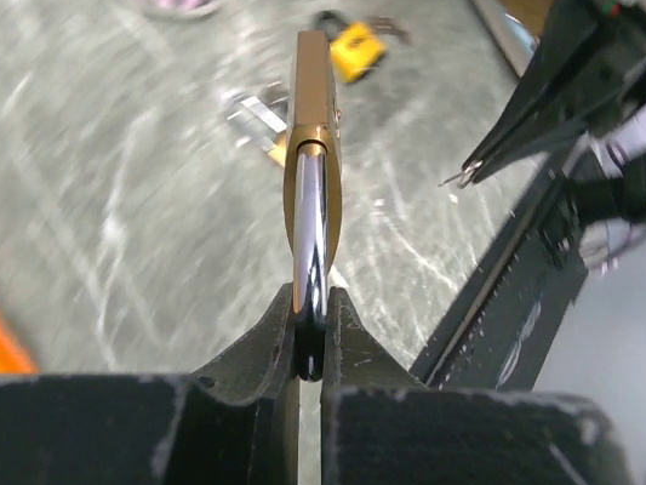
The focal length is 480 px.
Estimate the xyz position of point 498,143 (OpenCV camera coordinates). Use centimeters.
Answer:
(10.7, -6.0, 28.5)

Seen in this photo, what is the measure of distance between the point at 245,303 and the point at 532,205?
16.11 inches

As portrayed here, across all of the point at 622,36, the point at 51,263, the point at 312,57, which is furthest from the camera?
the point at 51,263

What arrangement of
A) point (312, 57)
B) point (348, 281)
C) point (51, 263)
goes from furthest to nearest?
point (348, 281) → point (51, 263) → point (312, 57)

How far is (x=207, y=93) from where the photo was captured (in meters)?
0.369

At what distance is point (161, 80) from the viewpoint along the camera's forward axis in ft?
1.149

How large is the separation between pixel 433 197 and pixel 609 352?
0.376 metres

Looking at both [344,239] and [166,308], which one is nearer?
[166,308]

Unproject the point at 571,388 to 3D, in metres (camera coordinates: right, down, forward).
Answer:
(0.310, 0.182, 0.578)

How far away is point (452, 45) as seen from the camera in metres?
0.545

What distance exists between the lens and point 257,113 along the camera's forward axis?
0.390 m

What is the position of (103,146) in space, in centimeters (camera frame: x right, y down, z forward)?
(-14.7, -6.5, 32.2)

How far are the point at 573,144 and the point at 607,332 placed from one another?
271mm

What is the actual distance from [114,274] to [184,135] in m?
0.113

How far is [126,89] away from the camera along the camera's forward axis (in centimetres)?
33.5

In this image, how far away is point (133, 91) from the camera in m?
0.338

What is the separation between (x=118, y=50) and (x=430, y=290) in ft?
1.116

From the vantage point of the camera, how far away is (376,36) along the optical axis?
18.80 inches

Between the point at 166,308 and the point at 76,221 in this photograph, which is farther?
the point at 166,308

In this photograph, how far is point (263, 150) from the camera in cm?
38.9

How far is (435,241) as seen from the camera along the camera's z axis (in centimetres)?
48.5

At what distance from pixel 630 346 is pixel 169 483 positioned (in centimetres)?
80.5

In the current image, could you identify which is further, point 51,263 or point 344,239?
point 344,239
